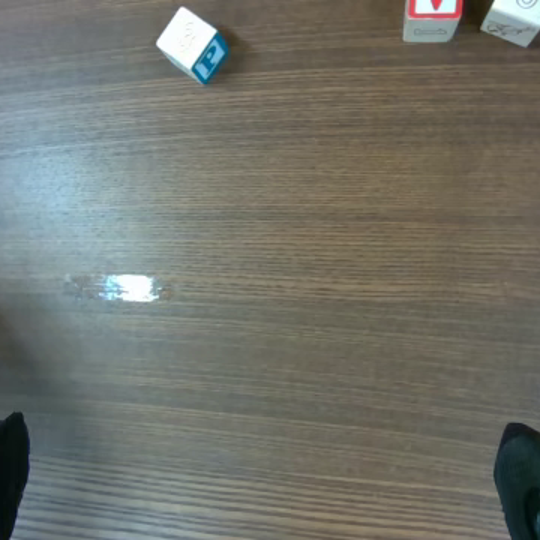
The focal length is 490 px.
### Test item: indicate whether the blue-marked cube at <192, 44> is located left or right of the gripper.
Left

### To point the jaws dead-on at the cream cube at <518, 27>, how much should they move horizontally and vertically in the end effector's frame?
Right 14.8 cm; up 8.2 cm

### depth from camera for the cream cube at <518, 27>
Approximately 28.3 cm

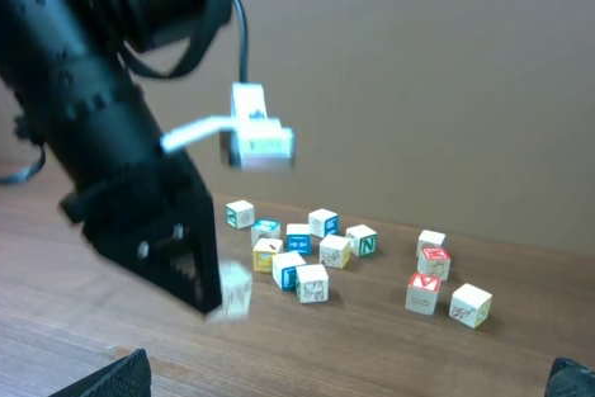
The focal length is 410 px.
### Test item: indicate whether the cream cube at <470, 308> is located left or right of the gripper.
Right

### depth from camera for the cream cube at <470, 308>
Approximately 41.5 cm

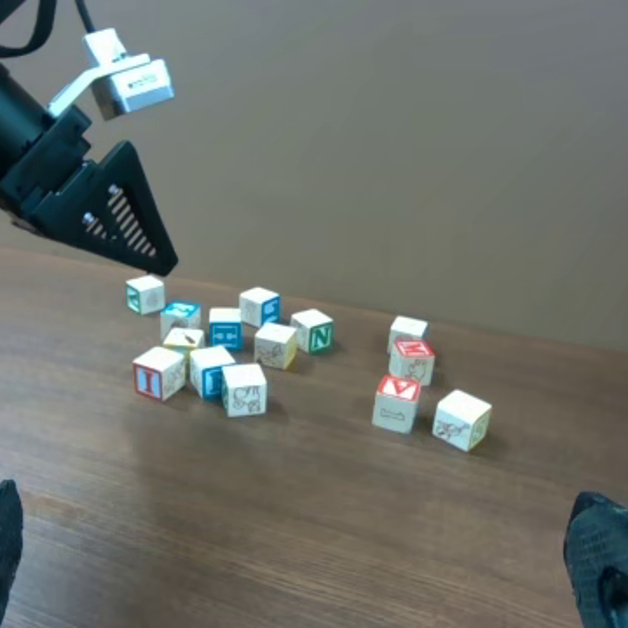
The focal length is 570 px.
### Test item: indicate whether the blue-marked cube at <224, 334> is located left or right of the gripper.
Left

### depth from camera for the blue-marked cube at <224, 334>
Approximately 53.1 cm

